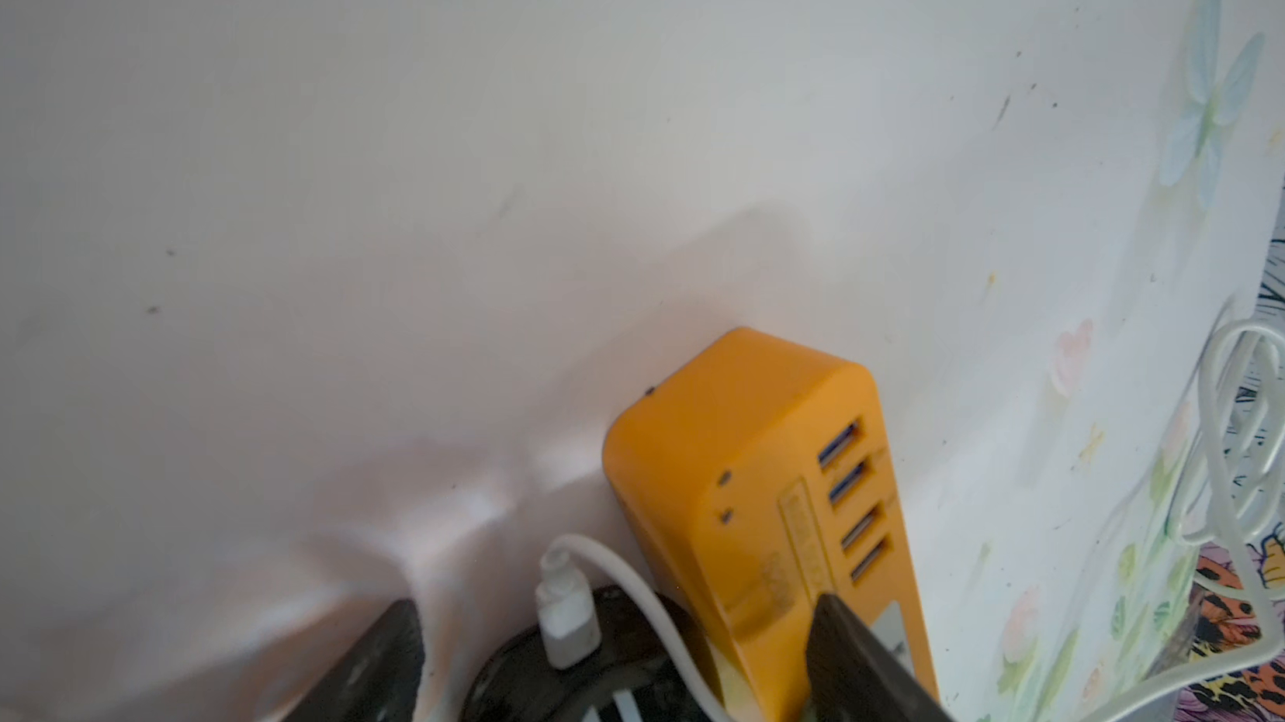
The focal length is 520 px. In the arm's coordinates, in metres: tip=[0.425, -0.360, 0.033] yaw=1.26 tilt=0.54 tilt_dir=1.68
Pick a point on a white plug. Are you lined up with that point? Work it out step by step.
White plug: at (568, 613)
Where the gripper would land: (603, 605)
Error right in the image ≈ -0.008 m
Error up in the image ≈ 0.001 m
Image right, in the arm's axes = (cos(yaw), sin(yaw)) = (cos(1.26), sin(1.26)) = (0.306, 0.952)
Image up, in the arm's axes = (-sin(yaw), cos(yaw)) = (-0.952, 0.306)
Move = error right * image right + error up * image up = -0.008 * (0.306, 0.952) + 0.001 * (-0.952, 0.306) = (-0.003, -0.007) m
New position = tip + move = (0.425, -0.360) + (-0.003, -0.007) = (0.422, -0.367) m
Length of the move = sqrt((-0.003)^2 + (-0.007)^2) = 0.008 m
Lined up (within 0.02 m)? 0.008 < 0.02, so yes
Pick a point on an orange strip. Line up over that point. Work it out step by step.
Orange strip: at (746, 464)
Where the gripper would land: (603, 605)
Error right in the image ≈ 0.022 m
Error up in the image ≈ 0.028 m
Image right, in the arm's axes = (cos(yaw), sin(yaw)) = (cos(1.26), sin(1.26)) = (0.306, 0.952)
Image up, in the arm's axes = (-sin(yaw), cos(yaw)) = (-0.952, 0.306)
Move = error right * image right + error up * image up = 0.022 * (0.306, 0.952) + 0.028 * (-0.952, 0.306) = (-0.020, 0.030) m
New position = tip + move = (0.425, -0.360) + (-0.020, 0.030) = (0.405, -0.330) m
Length of the move = sqrt((-0.020)^2 + 0.030^2) = 0.036 m
Lined up before the move (within 0.02 m)? 0.036 >= 0.02, so no
